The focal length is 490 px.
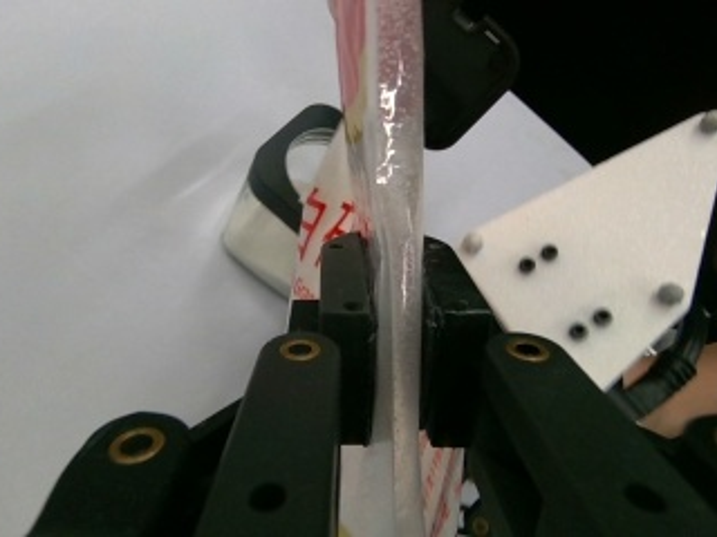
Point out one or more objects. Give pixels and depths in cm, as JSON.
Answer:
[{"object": "jar", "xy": [267, 220], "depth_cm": 24.5}]

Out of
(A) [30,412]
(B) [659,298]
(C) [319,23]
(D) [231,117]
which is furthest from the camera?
(C) [319,23]

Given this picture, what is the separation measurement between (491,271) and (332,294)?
6.6 centimetres

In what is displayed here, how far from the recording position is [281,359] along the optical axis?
73 millimetres

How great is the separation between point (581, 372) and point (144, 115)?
0.311 m

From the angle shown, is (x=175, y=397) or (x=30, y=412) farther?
(x=175, y=397)

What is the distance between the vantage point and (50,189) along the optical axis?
26.2 centimetres

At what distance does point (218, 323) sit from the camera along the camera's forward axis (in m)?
0.275

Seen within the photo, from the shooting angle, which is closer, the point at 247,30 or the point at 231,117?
the point at 231,117

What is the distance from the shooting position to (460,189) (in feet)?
1.335

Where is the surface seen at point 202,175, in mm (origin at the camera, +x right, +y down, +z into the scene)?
(-100, -60, 307)

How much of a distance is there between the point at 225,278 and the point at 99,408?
96mm

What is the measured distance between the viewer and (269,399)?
6.4 cm

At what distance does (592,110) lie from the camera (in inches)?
40.45

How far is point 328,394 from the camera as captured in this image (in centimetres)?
6.6

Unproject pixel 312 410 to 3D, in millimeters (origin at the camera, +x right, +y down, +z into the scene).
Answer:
(-6, 18, 62)

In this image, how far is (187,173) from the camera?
303 mm

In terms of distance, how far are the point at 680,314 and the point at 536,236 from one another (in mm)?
40
